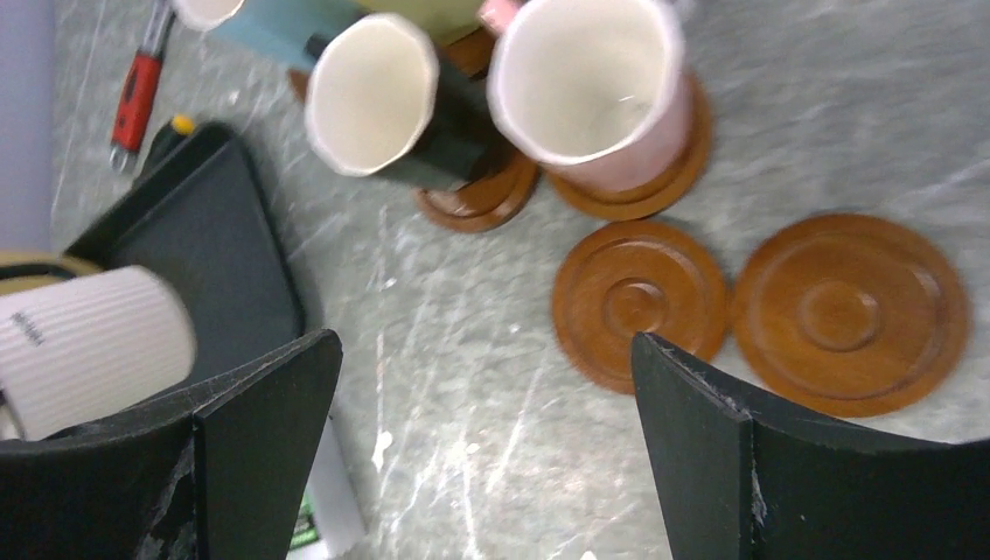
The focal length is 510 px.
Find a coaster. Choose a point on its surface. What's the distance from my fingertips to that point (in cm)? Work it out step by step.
Where the fingertips would meet: at (484, 341), depth ~ 14.9 cm
Coaster: at (641, 280), depth ~ 31.7 cm
Ahead = object depth - fingertip depth = 31.7 - 14.9 = 16.8 cm
Right of the fingertips ~ 9.2 cm
Down from the fingertips ~ -1.7 cm
Total distance = sqrt(ahead**2 + right**2 + down**2) = sqrt(16.8**2 + 9.2**2 + (-1.7)**2) = 19.2 cm
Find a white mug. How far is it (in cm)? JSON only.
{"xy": [588, 92], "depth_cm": 29.5}
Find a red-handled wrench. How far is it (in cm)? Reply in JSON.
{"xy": [136, 104], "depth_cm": 52.5}
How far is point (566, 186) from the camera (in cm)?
33.4
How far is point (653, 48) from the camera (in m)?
0.249
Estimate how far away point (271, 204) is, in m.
0.461
